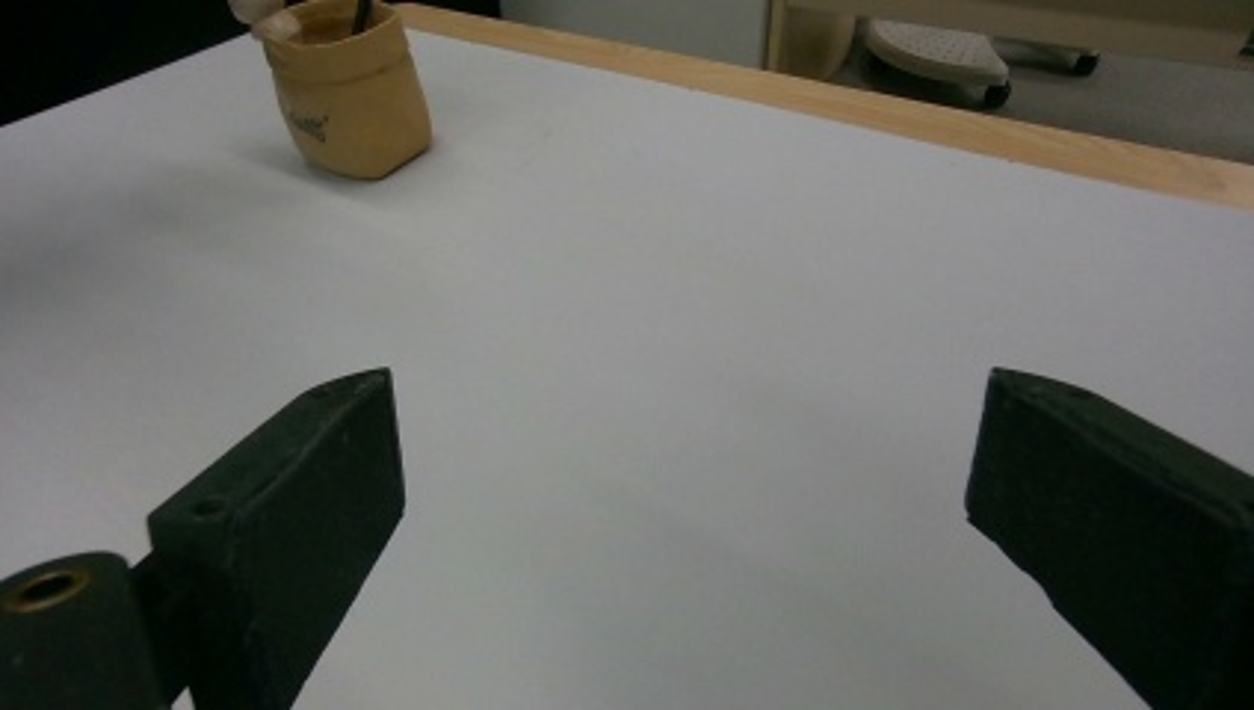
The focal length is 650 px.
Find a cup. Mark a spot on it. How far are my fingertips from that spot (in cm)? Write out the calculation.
Where the fingertips would meet: pixel (676, 391), depth ≈ 11.2 cm
Cup: pixel (347, 78), depth ≈ 33.2 cm
Forward = object depth − fingertip depth = 33.2 − 11.2 = 22.0 cm
Right of the fingertips ≈ -15.3 cm
Down from the fingertips ≈ -15.0 cm
Straight-line distance = √(forward² + right² + down²) = √(22.0² + (-15.3)² + (-15.0)²) = 30.7 cm
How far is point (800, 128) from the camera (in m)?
0.39
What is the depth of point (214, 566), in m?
0.06
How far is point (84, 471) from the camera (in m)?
0.24
